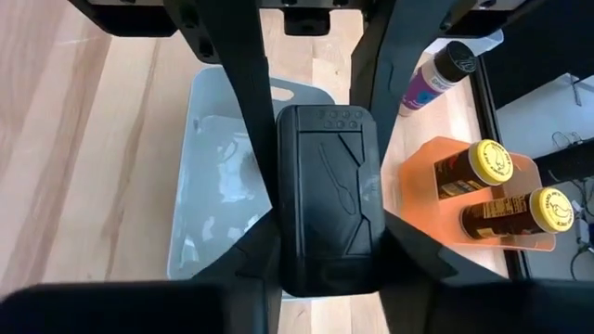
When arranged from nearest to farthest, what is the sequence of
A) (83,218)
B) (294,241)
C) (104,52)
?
(294,241) → (83,218) → (104,52)

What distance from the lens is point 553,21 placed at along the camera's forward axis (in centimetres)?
125.8

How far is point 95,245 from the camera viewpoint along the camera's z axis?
0.258 metres

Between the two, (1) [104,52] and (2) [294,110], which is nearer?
(2) [294,110]

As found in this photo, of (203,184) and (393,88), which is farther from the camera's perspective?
(203,184)

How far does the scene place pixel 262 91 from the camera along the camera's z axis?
0.332 feet

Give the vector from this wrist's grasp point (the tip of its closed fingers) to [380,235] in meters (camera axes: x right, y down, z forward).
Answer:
(0.013, 0.001, -0.022)

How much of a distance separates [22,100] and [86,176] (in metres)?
0.091

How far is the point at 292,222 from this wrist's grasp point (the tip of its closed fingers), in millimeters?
27

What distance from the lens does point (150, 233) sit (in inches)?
10.85

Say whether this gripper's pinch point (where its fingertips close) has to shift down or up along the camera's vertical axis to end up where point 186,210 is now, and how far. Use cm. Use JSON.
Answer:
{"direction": "down", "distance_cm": 2.2}

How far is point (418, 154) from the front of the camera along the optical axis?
0.368 metres

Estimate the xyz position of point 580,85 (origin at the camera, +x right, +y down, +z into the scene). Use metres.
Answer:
(2.353, -0.690, 2.484)

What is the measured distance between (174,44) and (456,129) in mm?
420

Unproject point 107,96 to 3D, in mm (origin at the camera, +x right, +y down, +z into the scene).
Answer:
(-193, -72, 299)

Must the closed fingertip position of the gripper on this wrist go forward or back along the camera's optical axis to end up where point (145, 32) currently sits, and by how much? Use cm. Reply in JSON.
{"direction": "forward", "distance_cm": 2.5}

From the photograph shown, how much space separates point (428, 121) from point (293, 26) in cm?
38.5

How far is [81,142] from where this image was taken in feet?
0.913

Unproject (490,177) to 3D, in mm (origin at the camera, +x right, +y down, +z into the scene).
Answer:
(197, 9, 307)

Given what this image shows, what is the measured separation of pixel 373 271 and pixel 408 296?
13mm

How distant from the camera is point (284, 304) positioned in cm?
29.8

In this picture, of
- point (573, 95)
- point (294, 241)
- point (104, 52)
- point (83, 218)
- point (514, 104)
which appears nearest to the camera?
point (294, 241)

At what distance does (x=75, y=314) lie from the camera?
0.119 feet

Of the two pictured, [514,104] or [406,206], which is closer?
[406,206]

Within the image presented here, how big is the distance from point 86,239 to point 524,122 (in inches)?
98.59

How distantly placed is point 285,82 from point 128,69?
0.171 meters

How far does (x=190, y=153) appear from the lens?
30.6cm
